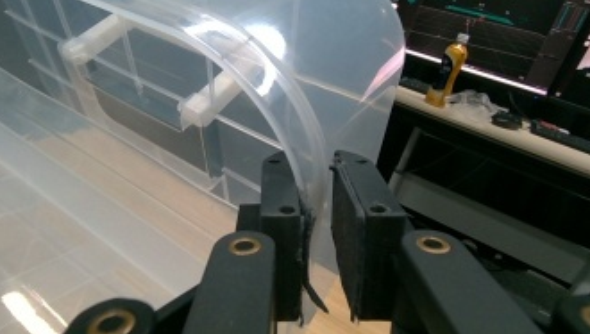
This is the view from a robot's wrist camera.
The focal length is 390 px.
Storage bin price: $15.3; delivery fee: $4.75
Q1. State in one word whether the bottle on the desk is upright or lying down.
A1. Upright

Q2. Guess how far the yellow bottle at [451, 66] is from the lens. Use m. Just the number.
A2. 1.21

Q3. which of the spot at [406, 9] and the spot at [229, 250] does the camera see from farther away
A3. spot at [406, 9]

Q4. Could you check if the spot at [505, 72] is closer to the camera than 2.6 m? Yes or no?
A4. yes

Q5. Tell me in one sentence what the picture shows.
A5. The picture shows a black robotic gripper at the edge of a large transparent plastic object, with a desk, a bottle and screens in the background.

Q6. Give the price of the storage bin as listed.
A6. The storage bin is listed at $15.3.

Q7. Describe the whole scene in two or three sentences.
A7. Two black gripper fingers reach in from the bottom of the view, on either side of the edge of a large, clear plastic object with a curved rim. Behind it on the right is a desk with a yellow bottle, some crumpled clear plastic and dark screens. A light wood-toned surface shows below and through the clear plastic.

